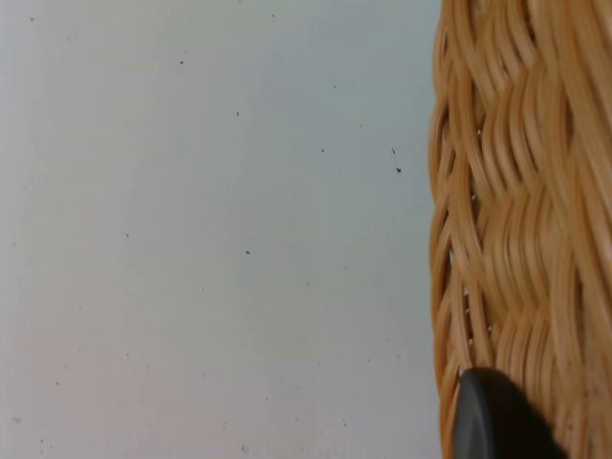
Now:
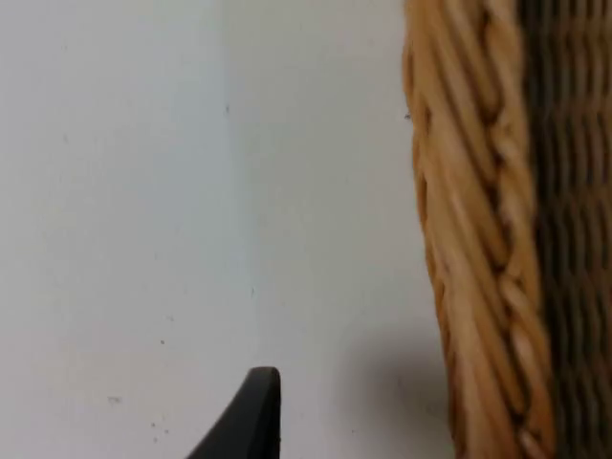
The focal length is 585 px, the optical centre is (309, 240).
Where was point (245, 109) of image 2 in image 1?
[131, 245]
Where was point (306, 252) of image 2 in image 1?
[161, 342]
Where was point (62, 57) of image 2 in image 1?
[13, 203]
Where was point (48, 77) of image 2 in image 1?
[2, 215]
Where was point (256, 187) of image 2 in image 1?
[132, 296]
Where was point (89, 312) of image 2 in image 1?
[3, 371]
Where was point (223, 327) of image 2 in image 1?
[95, 389]
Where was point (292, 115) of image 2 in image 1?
[163, 251]
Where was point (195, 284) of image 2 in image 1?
[80, 358]
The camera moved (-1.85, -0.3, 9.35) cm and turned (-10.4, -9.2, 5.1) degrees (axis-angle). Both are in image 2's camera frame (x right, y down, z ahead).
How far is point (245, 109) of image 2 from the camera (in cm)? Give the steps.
In image 1: (131, 245)
Lens distortion: small
Corrected for the turn = (131, 245) rotated by (10.4, 9.2, -5.1) degrees = (225, 151)
Disparity in y = 151 - 109 = 42 px
Pixels from centre = 151 - 240 = -89 px
Depth = (focal length * move down - pixels from centre * move ahead) / disparity = (585 * (-0.3) - (-89) * 9.35) / 42 = (-175.5 - (-832.15)) / 42 = 656.65 / 42 = 15.6 cm
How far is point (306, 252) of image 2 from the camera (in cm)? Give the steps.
In image 1: (161, 342)
Lens distortion: small
Corrected for the turn = (161, 342) rotated by (10.4, 9.2, -5.1) degrees = (264, 242)
Disparity in x = 264 - 306 = -42 px
Pixels from centre = 264 - 309 = -45 px
Depth = (focal length * move right - pixels from centre * move ahead) / disparity = (585 * (-1.85) - (-45) * 9.35) / (-42) = (-1082.25 - (-420.75)) / (-42) = -661.5 / (-42) = 15.8 cm
